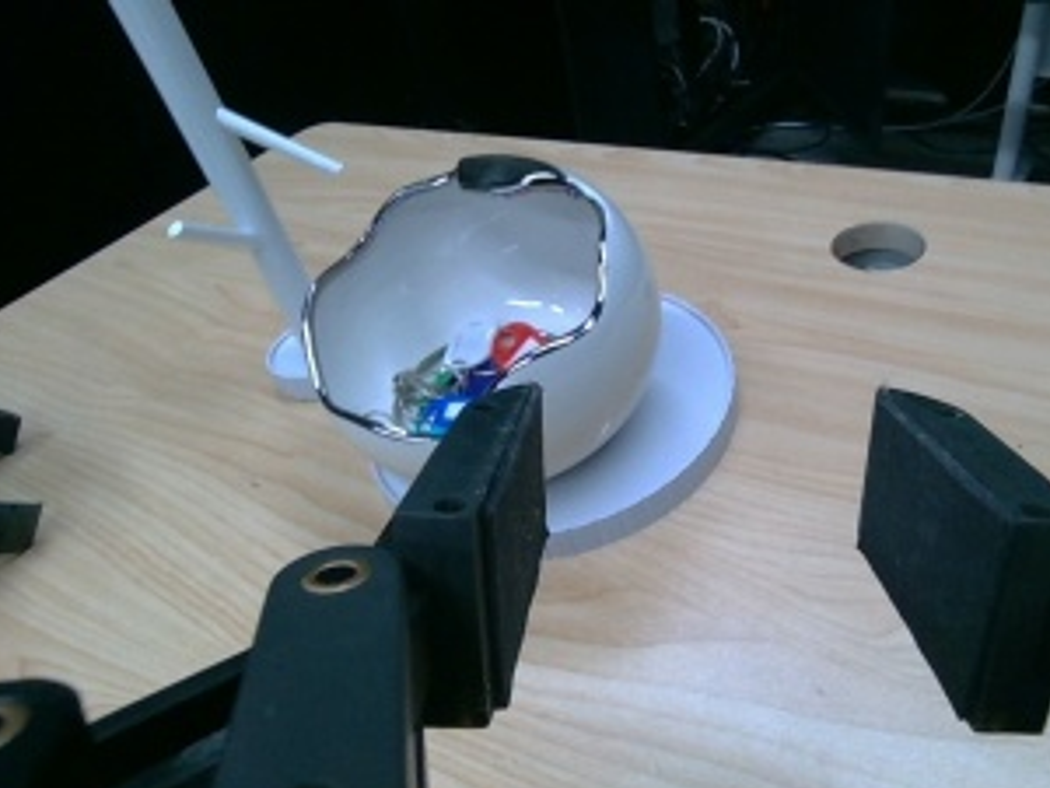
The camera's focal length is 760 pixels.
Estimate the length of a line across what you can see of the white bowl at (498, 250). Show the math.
Physical size ≈ 12.2 cm
Edge pixels: (365, 453), (610, 208)
Size in the image = √((610 − 365)² + (453 − 208)²) = 346 px
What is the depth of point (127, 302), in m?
0.507
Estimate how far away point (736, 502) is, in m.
0.302
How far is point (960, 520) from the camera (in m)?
0.080
